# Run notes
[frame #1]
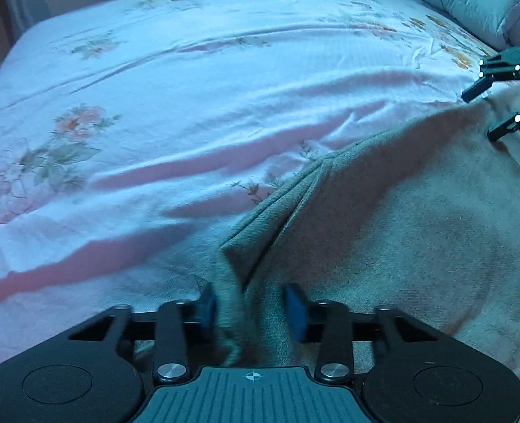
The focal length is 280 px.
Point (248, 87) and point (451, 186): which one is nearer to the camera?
Point (451, 186)

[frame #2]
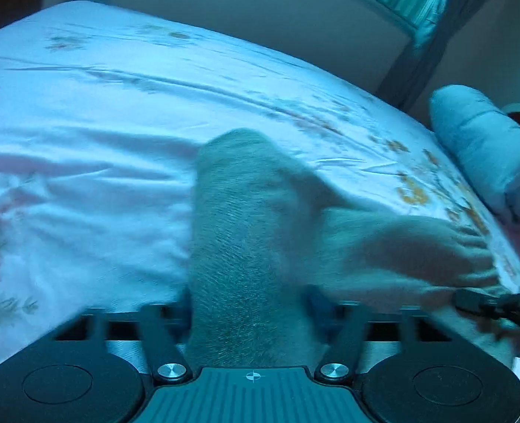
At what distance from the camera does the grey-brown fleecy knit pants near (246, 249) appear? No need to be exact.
5 in

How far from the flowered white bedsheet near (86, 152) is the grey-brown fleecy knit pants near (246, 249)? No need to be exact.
7 in

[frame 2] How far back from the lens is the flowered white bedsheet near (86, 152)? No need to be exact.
8 in

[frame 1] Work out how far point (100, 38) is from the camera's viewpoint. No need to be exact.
13 in

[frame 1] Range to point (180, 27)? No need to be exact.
13 in

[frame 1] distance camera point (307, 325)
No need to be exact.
4 in

